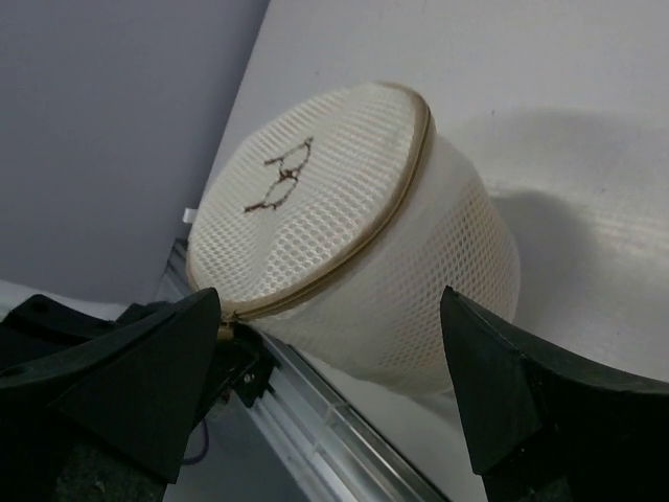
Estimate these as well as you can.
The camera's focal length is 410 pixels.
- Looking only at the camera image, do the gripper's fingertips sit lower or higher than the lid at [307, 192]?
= lower
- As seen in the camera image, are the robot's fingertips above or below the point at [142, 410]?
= above
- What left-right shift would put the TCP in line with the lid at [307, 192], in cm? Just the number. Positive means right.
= -1.3
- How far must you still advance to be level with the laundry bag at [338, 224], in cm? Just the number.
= 4.6
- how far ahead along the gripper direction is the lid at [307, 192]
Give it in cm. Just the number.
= 7.4
